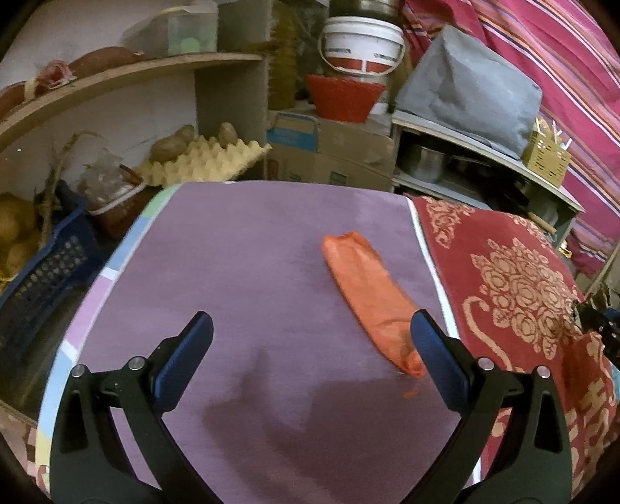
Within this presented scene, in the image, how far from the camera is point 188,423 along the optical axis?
117mm

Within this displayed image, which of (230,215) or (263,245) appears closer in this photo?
(263,245)

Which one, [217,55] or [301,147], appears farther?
[301,147]

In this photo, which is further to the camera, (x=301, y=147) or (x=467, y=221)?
(x=301, y=147)

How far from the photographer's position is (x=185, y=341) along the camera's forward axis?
0.081 metres

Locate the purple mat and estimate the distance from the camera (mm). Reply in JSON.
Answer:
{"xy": [239, 279], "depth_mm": 213}

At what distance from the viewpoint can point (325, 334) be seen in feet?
0.587

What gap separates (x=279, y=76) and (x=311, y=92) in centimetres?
15.2

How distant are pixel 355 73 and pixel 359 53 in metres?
0.081

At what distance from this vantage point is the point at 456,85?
0.515 meters

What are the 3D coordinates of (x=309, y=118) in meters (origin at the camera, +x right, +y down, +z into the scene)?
(-0.002, -0.347, 0.564)

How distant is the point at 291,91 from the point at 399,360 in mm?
829

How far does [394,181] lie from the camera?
0.724 meters

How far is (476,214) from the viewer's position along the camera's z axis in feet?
1.070

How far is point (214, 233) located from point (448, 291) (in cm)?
25.8

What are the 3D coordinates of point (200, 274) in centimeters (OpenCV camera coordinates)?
(-10.4, 2.2, 21.3)

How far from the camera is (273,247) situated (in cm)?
24.5

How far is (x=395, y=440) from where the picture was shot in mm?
118
